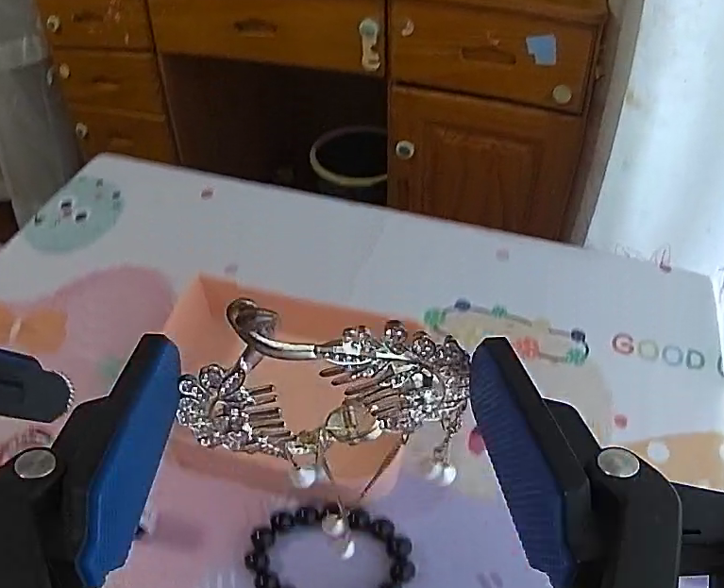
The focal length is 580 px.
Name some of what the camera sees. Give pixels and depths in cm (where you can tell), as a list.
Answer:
- rhinestone hair comb (410, 380): 12.9 cm
- wooden desk (328, 30): 90.5 cm
- peach tray (220, 313)

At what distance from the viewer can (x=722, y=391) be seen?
1.278ft

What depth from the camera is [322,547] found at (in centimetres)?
33.4

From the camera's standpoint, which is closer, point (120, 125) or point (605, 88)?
point (605, 88)

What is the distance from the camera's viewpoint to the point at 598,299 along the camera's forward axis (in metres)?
0.462

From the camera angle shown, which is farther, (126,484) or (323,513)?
(323,513)

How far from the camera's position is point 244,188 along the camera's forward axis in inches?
22.55

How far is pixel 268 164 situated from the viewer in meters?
1.622

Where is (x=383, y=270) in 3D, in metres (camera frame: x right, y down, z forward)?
(0.018, -0.020, 0.492)

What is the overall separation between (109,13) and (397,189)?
27.76 inches

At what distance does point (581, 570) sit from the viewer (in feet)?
0.232

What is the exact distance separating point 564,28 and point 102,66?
969 mm

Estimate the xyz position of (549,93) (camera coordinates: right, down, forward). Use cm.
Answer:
(30.8, -31.3, 86.1)

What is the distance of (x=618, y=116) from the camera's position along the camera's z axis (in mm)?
538

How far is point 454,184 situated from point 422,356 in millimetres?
962

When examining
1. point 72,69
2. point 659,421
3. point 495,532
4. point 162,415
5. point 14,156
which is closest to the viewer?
point 162,415

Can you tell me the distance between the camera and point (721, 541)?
0.071 meters

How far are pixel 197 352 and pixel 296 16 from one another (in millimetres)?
702
